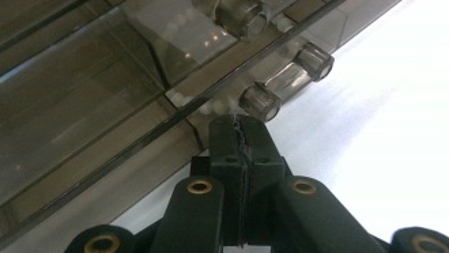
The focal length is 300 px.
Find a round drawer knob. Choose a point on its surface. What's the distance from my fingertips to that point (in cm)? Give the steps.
Where the fingertips would meet: pixel (233, 147), depth ≈ 11.2 cm
Round drawer knob: pixel (259, 104), depth ≈ 8.9 cm
Forward = object depth − fingertip depth = 8.9 − 11.2 = -2.3 cm
Right of the fingertips ≈ 0.5 cm
Down from the fingertips ≈ -1.5 cm
Distance = √(forward² + right² + down²) = √((-2.3)² + 0.5² + (-1.5)²) = 2.8 cm
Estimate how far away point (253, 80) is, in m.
0.090
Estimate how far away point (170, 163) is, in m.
0.094
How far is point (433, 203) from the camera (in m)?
0.092
